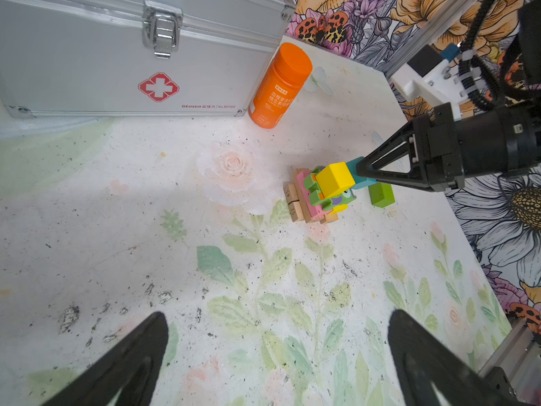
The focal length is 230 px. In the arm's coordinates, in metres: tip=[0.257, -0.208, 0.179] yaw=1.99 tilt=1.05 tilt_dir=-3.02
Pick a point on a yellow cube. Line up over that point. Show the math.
Yellow cube: pixel (334, 178)
Going straight down, the gripper lands at: (197, 331)
Error right in the image: about 0.114 m
Error up in the image: about 0.146 m
Image right, in the arm's axes = (cos(yaw), sin(yaw)) = (cos(1.99), sin(1.99)) = (-0.407, 0.913)
Image up, in the arm's axes = (-sin(yaw), cos(yaw)) = (-0.913, -0.407)
Move = error right * image right + error up * image up = 0.114 * (-0.407, 0.913) + 0.146 * (-0.913, -0.407) = (-0.180, 0.045) m
Goal = tip + move = (0.257, -0.208) + (-0.180, 0.045) = (0.077, -0.163) m
Length of the move = sqrt((-0.180)^2 + 0.045^2) = 0.186 m
Already lined up (within 0.02 m)? 0.186 >= 0.02, so no
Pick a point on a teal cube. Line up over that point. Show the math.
Teal cube: pixel (360, 180)
Going straight down, the gripper lands at: (197, 331)
Error right in the image: about 0.159 m
Error up in the image: about 0.157 m
Image right, in the arm's axes = (cos(yaw), sin(yaw)) = (cos(1.99), sin(1.99)) = (-0.407, 0.913)
Image up, in the arm's axes = (-sin(yaw), cos(yaw)) = (-0.913, -0.407)
Move = error right * image right + error up * image up = 0.159 * (-0.407, 0.913) + 0.157 * (-0.913, -0.407) = (-0.208, 0.081) m
Goal = tip + move = (0.257, -0.208) + (-0.208, 0.081) = (0.049, -0.127) m
Length of the move = sqrt((-0.208)^2 + 0.081^2) = 0.223 m
Already lined up (within 0.02 m)? 0.223 >= 0.02, so no
